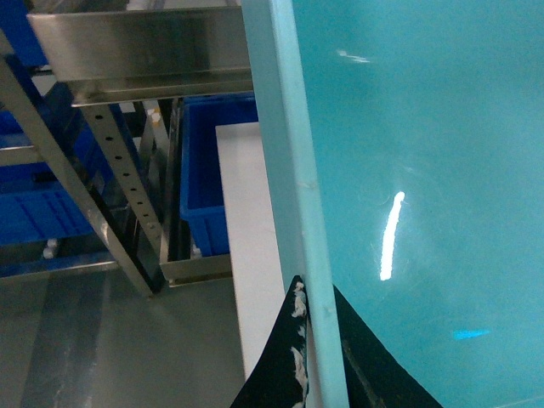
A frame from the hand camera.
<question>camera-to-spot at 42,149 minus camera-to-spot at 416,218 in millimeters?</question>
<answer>365mm.</answer>
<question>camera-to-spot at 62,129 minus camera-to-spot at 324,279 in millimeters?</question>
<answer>481mm.</answer>
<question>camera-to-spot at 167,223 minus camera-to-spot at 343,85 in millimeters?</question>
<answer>673mm.</answer>
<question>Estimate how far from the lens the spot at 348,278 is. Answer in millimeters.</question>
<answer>158mm.</answer>
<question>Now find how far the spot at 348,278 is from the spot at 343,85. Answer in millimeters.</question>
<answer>95mm.</answer>
